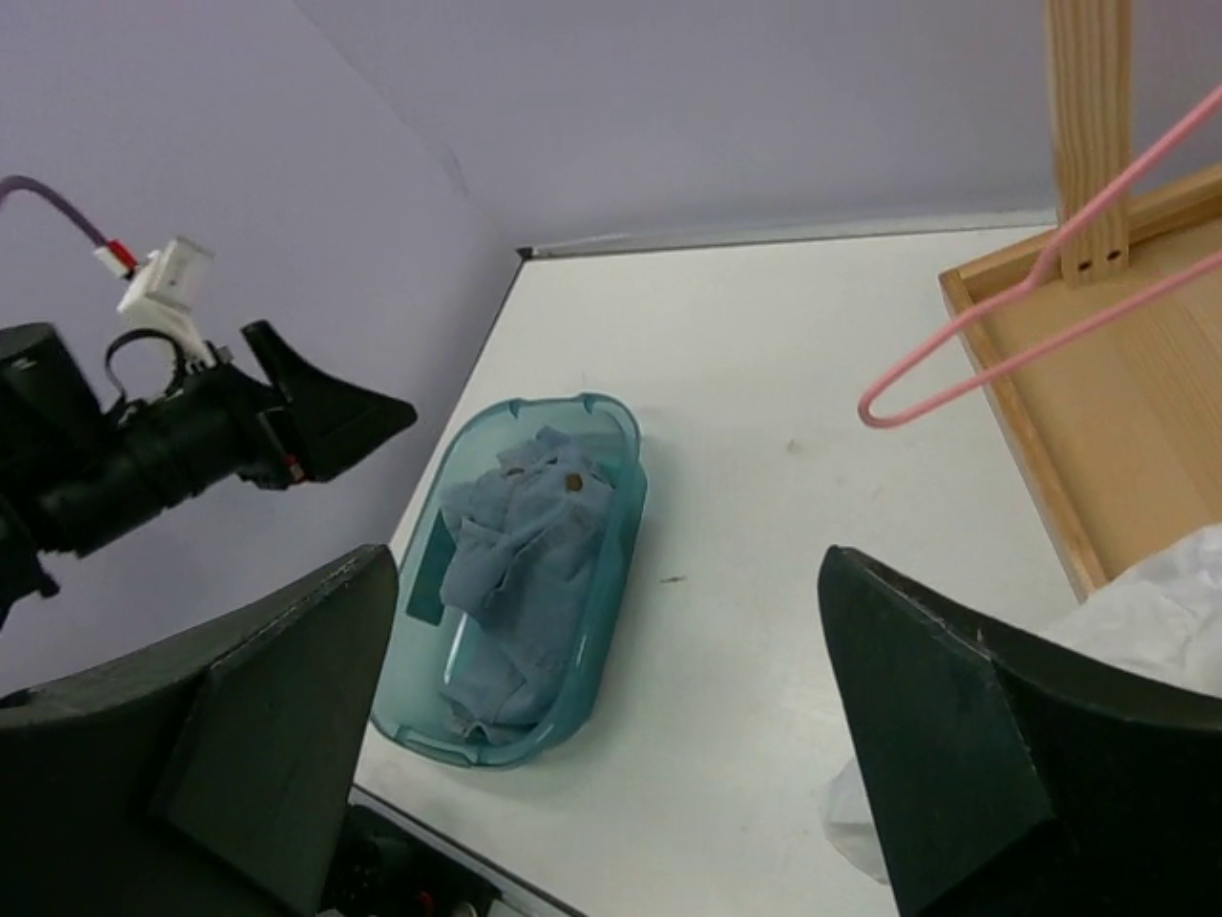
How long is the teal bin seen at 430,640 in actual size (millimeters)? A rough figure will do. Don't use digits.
Three hundred sixty-six millimetres

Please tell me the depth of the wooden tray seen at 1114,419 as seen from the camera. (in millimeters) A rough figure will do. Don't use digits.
Five hundred eighty millimetres

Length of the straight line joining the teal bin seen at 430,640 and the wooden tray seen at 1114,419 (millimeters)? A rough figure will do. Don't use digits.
Six hundred fifty-six millimetres

